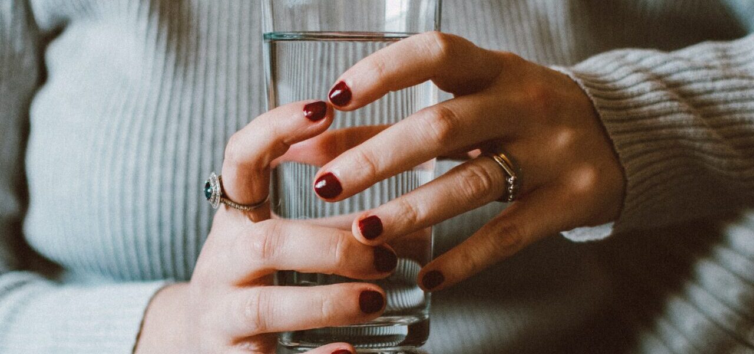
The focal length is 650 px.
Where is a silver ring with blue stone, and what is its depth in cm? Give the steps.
Location: (220, 196)
Opposite edges: (204, 186), (257, 207)
Apparent span = sqrt((257 - 204)^2 + (207 - 186)^2) = 57 px
Physical span ≈ 2.3 cm
Distance from the camera = focal length * physical span / apparent span = 650 * 2.3 / 57 = 26.2 cm
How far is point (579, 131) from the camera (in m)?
0.263
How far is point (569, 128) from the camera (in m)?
0.260
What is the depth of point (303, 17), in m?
0.235
